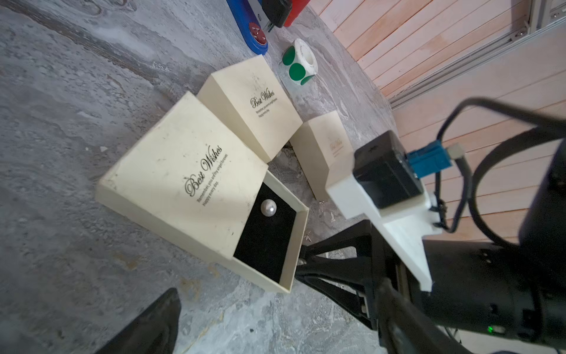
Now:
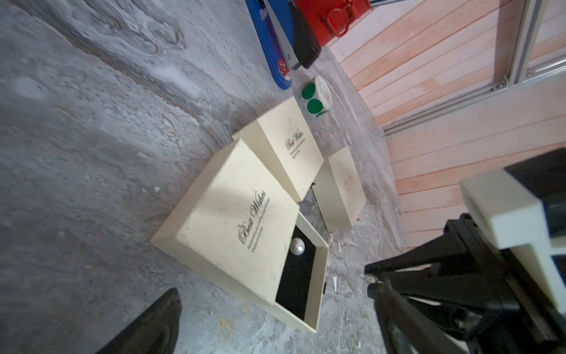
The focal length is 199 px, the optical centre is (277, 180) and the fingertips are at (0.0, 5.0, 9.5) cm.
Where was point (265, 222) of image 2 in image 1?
[221, 177]
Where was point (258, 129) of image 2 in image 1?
[214, 84]
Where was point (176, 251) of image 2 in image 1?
[112, 202]
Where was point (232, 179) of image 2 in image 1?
[177, 130]
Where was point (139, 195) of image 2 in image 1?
[82, 154]
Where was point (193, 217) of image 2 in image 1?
[123, 164]
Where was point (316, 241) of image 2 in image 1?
[294, 205]
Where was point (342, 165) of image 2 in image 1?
[328, 129]
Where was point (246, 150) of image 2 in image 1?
[196, 103]
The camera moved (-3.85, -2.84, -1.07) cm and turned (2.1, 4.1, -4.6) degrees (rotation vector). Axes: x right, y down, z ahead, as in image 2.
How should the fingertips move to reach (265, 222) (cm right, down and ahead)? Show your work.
Same point in image 1: (221, 177)
Lens distortion: small
With the camera's turn undone = (221, 177) rotated by (-2.1, -4.1, 4.6) degrees = (205, 179)
Parallax in x = 205 - 265 = -60 px
Pixels from centre = 205 - 277 = -72 px
Depth = (focal length × move right - pixels from centre × move ahead) / parallax = (199 × (-3.85) - (-72) × (-1.07)) / (-60) = (-766.15 - 77.04) / (-60) = -843.19 / (-60) = 14.1 cm
Right of the camera ≈ -0.9 cm
Down from the camera ≈ 2.7 cm
From the fingertips = (right, down, depth) - fingertips = (-0.9, 2.7, 14.1) - (0.0, 5.0, 9.5) = (-0.9, -2.3, 4.6) cm
If I closed now, would that point be between the fingertips? no
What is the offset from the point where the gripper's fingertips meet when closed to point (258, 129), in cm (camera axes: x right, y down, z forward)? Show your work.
Same point in image 1: (214, 84)
Lens distortion: small
With the camera's turn undone = (214, 84) rotated by (-2.1, -4.1, 4.6) degrees = (207, 85)
Parallax in x = 207 - 258 = -51 px
Pixels from centre = 207 - 277 = -70 px
Depth = (focal length × move right - pixels from centre × move ahead) / parallax = (199 × (-3.85) - (-70) × (-1.07)) / (-51) = (-766.15 - 74.9) / (-51) = -841.05 / (-51) = 16.5 cm
Right of the camera ≈ -1.6 cm
Down from the camera ≈ -4.0 cm
From the fingertips = (right, down, depth) - fingertips = (-1.6, -4.0, 16.5) - (0.0, 5.0, 9.5) = (-1.6, -9.0, 7.0) cm
If I closed now, would that point be between the fingertips? no
